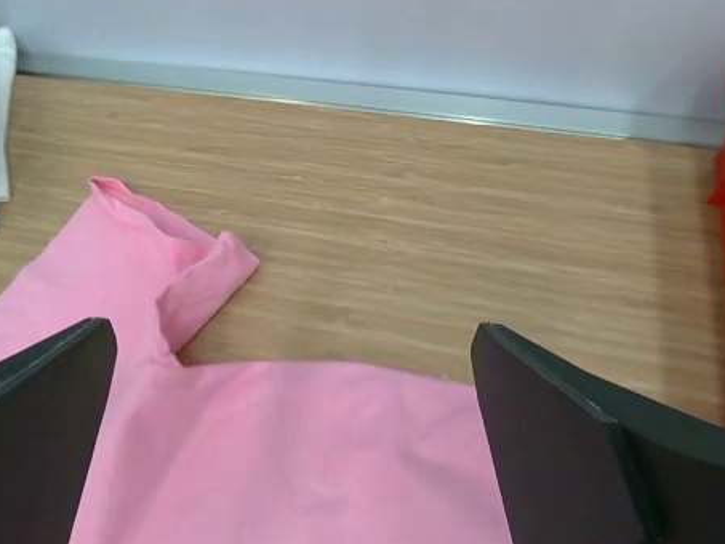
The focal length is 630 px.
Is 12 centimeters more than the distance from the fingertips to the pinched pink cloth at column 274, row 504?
no
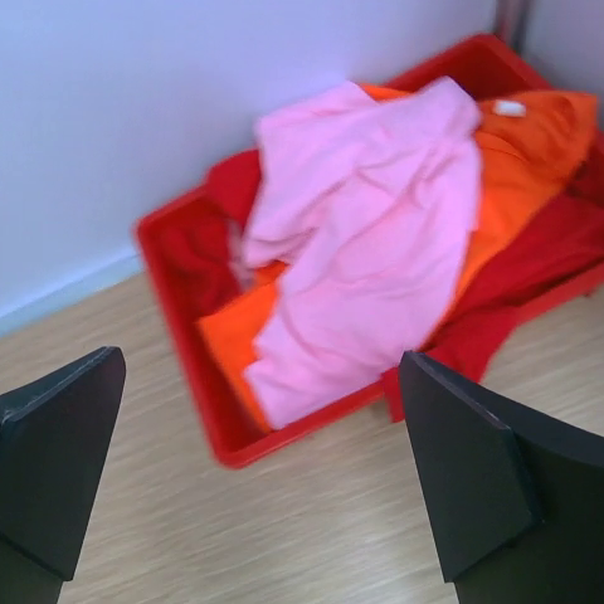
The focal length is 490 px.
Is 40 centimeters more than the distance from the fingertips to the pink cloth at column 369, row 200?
yes
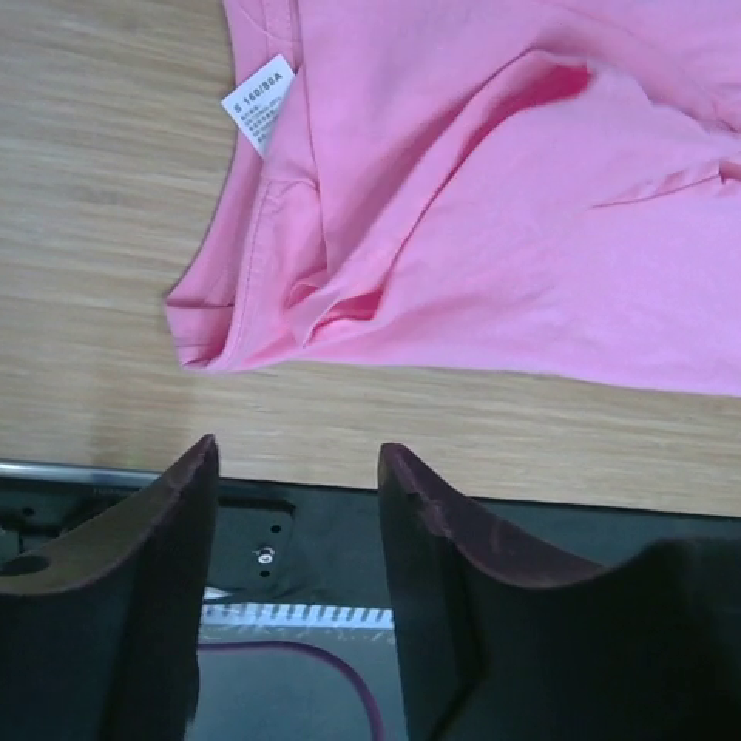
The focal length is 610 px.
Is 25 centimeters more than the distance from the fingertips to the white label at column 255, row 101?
yes
